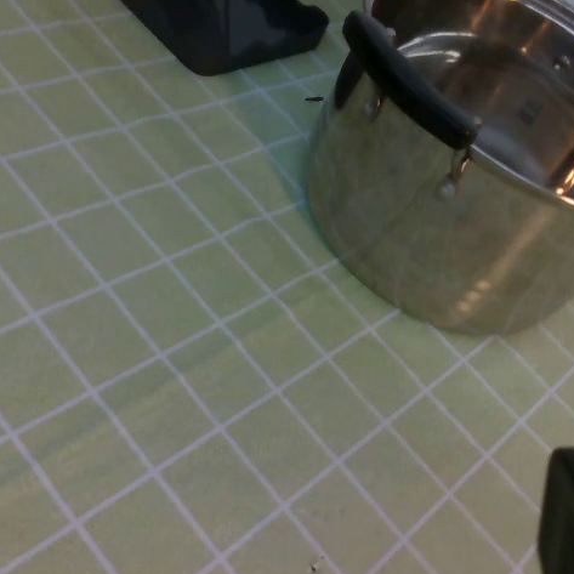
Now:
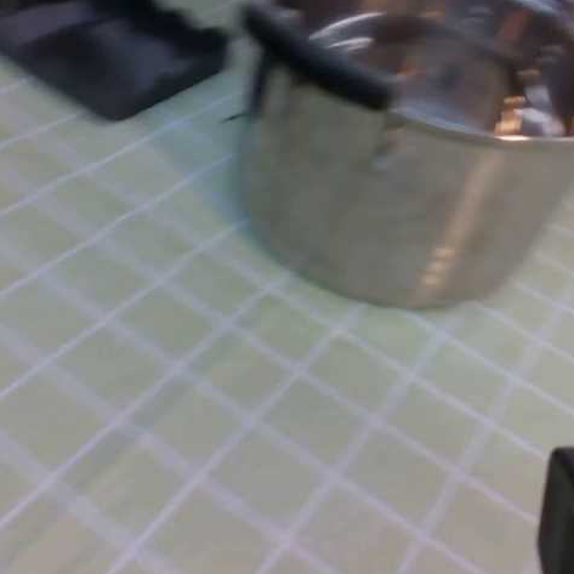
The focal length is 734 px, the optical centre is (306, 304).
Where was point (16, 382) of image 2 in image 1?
[72, 298]
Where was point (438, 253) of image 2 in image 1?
[479, 284]
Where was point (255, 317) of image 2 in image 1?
[297, 296]
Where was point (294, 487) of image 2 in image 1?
[299, 462]
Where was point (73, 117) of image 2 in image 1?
[169, 59]
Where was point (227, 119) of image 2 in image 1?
[309, 99]
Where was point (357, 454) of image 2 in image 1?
[361, 448]
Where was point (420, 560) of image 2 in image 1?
[396, 558]
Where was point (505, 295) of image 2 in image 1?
[527, 338]
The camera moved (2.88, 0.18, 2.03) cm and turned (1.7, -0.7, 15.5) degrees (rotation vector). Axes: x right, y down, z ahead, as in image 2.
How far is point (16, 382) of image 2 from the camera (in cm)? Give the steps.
Same point in image 1: (72, 298)
Lens distortion: small
Without the rotation = (72, 298) rotated by (-1.7, 0.7, -15.5) degrees = (91, 381)
Parallax in x = 91 - 16 = 75 px
Pixels from centre = 91 - 306 = -215 px
Depth = (focal length · move right - pixels from centre · move ahead) / parallax = (734 · 2.88 - (-215) · 2.03) / 75 = (2113.92 - (-436.45)) / 75 = 2550.37 / 75 = 34.0 cm
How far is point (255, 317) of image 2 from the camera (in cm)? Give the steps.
Same point in image 1: (297, 296)
Lens distortion: small
Without the rotation = (297, 296) rotated by (-1.7, 0.7, -15.5) degrees = (307, 319)
Parallax in x = 307 - 255 = 52 px
Pixels from centre = 307 - 306 = 1 px
Depth = (focal length · move right - pixels from centre · move ahead) / parallax = (734 · 2.88 - 1 · 2.03) / 52 = (2113.92 - 2.03) / 52 = 2111.89 / 52 = 40.6 cm
